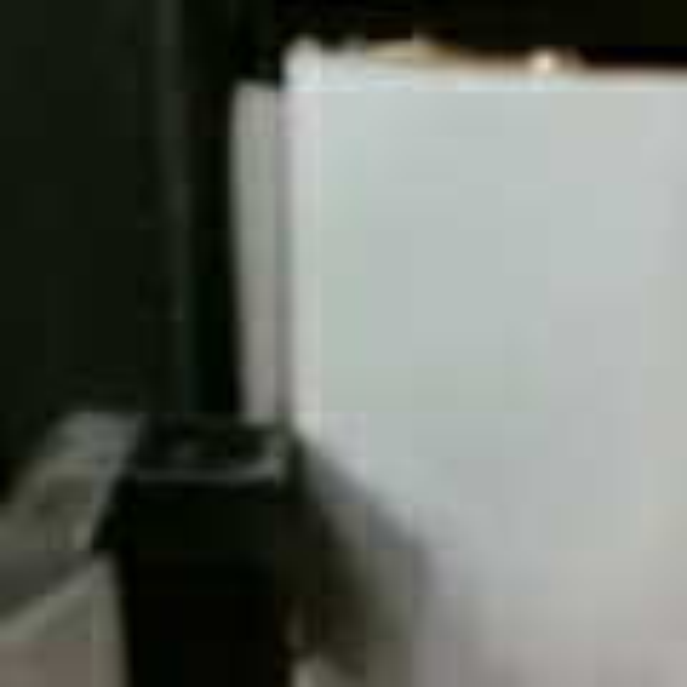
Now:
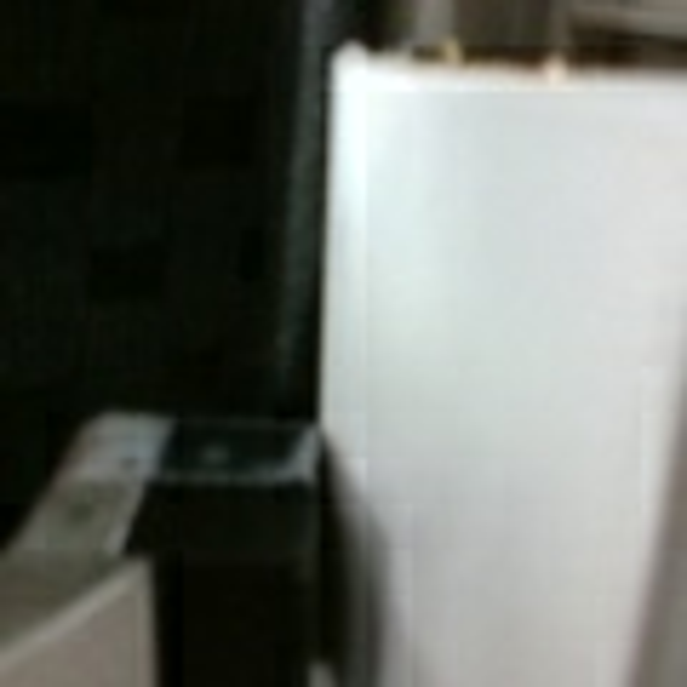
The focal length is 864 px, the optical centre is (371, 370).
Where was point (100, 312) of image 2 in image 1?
out of view
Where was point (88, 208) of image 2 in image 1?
out of view
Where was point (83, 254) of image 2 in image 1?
out of view
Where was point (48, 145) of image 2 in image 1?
out of view
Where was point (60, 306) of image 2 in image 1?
out of view
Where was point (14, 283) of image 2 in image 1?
out of view
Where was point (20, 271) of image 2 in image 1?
out of view
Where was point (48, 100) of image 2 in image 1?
out of view
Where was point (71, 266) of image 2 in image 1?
out of view
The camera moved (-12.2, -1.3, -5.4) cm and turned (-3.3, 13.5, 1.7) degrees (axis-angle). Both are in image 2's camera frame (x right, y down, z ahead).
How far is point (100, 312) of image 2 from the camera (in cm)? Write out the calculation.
In image 1: out of view, so can't triangulate
Depth by eye ≈ 36.9 cm
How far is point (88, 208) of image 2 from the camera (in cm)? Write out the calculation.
In image 1: out of view, so can't triangulate
Depth by eye ≈ 34.3 cm
